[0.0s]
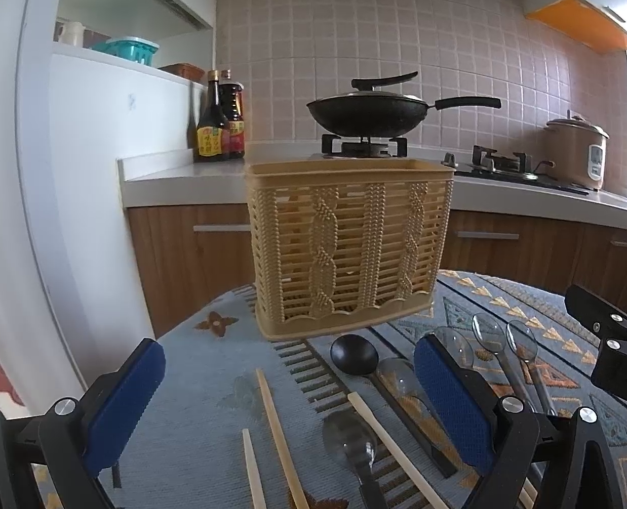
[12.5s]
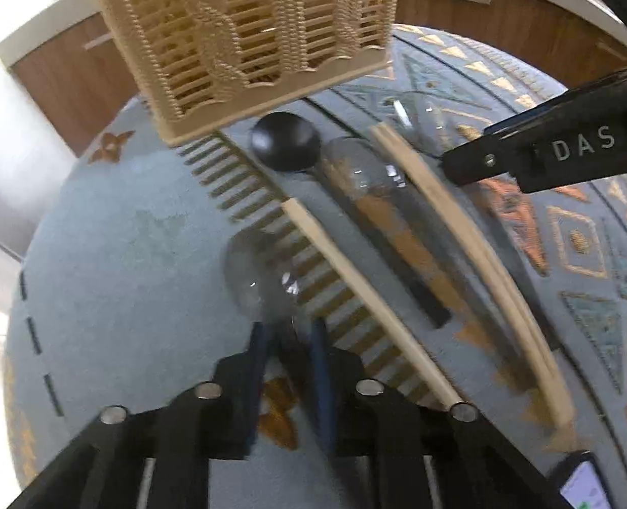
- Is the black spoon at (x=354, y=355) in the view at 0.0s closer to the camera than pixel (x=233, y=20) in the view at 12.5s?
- No.
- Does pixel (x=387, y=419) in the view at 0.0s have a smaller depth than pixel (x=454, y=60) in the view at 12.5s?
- Yes.
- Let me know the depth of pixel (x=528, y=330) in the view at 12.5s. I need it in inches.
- 4.8 inches.
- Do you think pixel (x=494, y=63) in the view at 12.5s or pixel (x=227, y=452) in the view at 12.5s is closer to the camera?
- Pixel (x=227, y=452) in the view at 12.5s.
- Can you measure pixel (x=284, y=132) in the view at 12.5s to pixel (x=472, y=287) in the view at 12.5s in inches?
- 4.8 inches.
